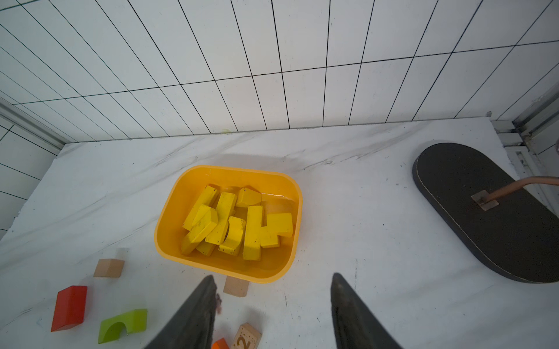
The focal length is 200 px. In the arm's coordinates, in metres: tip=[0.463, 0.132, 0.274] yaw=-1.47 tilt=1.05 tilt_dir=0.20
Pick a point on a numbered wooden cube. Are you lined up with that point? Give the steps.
Numbered wooden cube: pixel (251, 337)
Where the gripper would land if lowered straight down: (299, 303)
Offset right in the image ≈ -0.068 m
Offset up in the image ≈ -0.039 m
Image right, in the arm's axes = (cos(yaw), sin(yaw)) = (cos(-1.47), sin(-1.47)) = (0.101, -0.995)
Image up, in the arm's axes = (-sin(yaw), cos(yaw)) = (0.995, 0.101)
Move = offset right · image right + offset up · image up = -0.068 · (0.101, -0.995) + (-0.039) · (0.995, 0.101) = (-0.046, 0.064) m
Target = tip + move = (0.463, 0.132) + (-0.046, 0.064) = (0.417, 0.196) m
Length of the move = √((-0.046)² + 0.064²) = 0.079 m
Lined up (within 0.02 m)? 0.079 ≥ 0.02, so no
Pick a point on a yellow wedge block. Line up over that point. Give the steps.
Yellow wedge block: pixel (228, 199)
Where the gripper would land if lowered straight down: (299, 303)
Offset right in the image ≈ -0.125 m
Offset up in the image ≈ 0.158 m
Image right, in the arm's axes = (cos(yaw), sin(yaw)) = (cos(-1.47), sin(-1.47)) = (0.101, -0.995)
Image up, in the arm's axes = (-sin(yaw), cos(yaw)) = (0.995, 0.101)
Move = offset right · image right + offset up · image up = -0.125 · (0.101, -0.995) + 0.158 · (0.995, 0.101) = (0.145, 0.140) m
Target = tip + move = (0.463, 0.132) + (0.145, 0.140) = (0.608, 0.272) m
Length of the move = √(0.145² + 0.140²) = 0.202 m
Lined up before the move (within 0.02 m)? 0.202 ≥ 0.02, so no
